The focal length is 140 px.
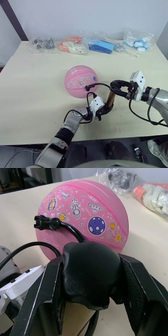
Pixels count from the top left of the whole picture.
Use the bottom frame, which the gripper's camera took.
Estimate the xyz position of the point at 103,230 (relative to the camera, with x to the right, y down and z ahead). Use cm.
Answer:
(2.9, -3.3, 20.5)

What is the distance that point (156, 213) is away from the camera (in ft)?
1.620

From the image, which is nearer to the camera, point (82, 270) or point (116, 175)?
point (82, 270)

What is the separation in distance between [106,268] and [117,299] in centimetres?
1.7

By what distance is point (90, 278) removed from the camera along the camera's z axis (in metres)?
0.068

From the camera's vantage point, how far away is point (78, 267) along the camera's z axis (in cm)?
6.9

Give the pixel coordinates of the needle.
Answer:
(43, 222)

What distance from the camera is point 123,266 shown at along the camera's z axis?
7.9cm

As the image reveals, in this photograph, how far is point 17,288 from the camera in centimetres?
14.2

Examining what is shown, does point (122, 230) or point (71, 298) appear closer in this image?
point (71, 298)

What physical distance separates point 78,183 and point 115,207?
73 mm

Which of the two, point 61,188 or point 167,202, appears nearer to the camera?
point 61,188

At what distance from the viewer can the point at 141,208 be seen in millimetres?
521

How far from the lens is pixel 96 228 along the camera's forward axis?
0.200 m

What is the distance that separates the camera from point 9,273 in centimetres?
19.9

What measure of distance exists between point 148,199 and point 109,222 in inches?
14.93

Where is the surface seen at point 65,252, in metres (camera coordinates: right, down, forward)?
(-0.011, 0.000, 0.077)

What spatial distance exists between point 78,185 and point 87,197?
1.31 inches
